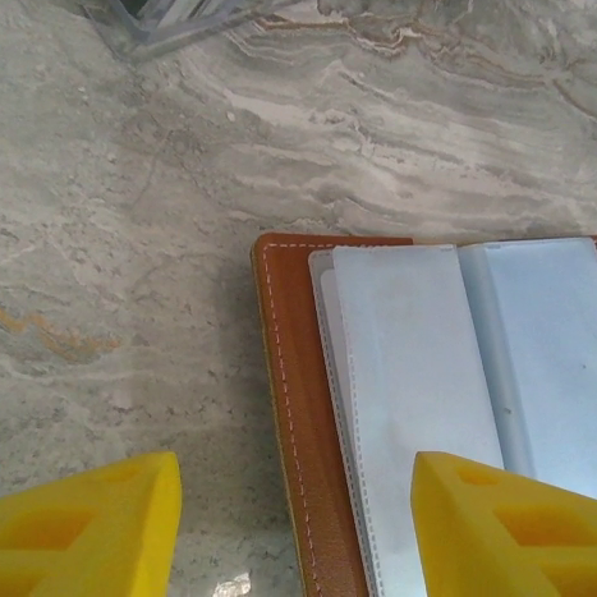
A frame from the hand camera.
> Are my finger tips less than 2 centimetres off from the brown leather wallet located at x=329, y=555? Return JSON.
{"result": false}
